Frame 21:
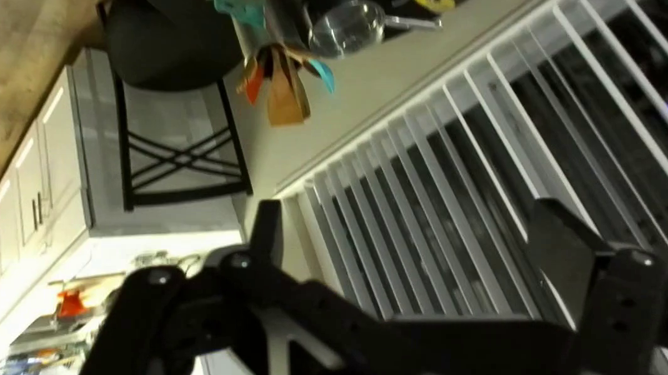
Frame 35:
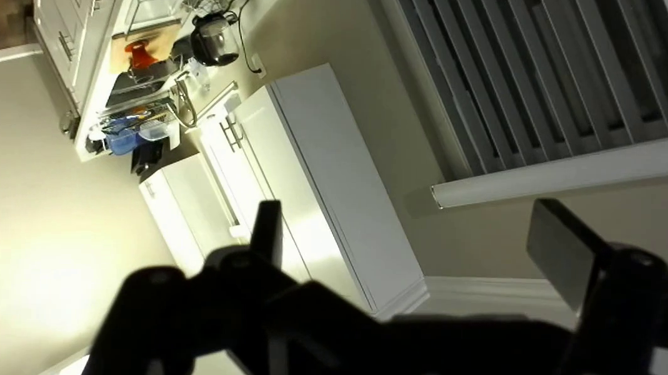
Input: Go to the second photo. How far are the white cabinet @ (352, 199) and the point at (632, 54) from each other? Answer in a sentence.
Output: The Euclidean distance from the white cabinet @ (352, 199) to the point at (632, 54) measures 109 centimetres.
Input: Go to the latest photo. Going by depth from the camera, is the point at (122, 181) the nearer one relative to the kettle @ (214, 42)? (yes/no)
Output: No
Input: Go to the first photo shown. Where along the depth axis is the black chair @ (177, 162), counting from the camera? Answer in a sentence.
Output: Along the camera's viewing axis, the black chair @ (177, 162) is 168 centimetres out.
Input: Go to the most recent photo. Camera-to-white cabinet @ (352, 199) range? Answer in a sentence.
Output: The distance between the lens and the white cabinet @ (352, 199) is 192 centimetres.
